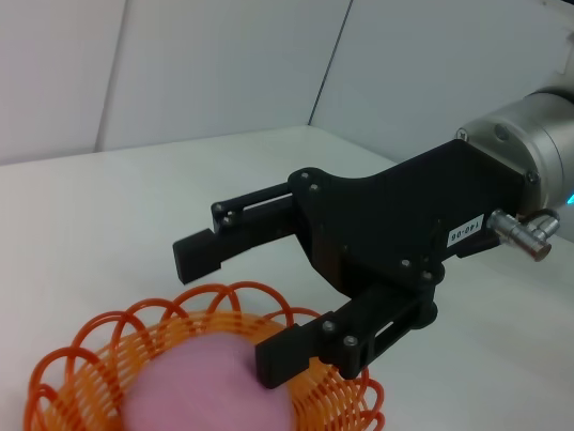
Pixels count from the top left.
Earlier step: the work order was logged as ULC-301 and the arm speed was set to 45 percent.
Q: Is the spot at column 537, row 319 out past 30cm from the camera? (yes/no)
A: Yes
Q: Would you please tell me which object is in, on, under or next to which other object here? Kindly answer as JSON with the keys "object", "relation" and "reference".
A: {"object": "smooth pink object", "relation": "in", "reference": "orange basket"}
Q: Let me know the depth of the spot at column 87, row 301.
A: It's roughly 35.7cm from the lens.
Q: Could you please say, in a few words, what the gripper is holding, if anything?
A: Nothing; its jaws are open.
Q: closer to camera: the point at column 208, row 416 or the spot at column 330, row 133?
A: The point at column 208, row 416, it seems.
Q: Give me the direct distance from the spot at column 497, row 176 to the spot at column 83, row 319.
A: Roughly 21.7cm.
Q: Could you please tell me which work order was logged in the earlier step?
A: The work order logged was ULC-301.
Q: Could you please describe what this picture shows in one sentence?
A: A black robot gripper with open jaws is positioned over an orange basket with looped edges that has a smooth pink object in it, against a plain white background.
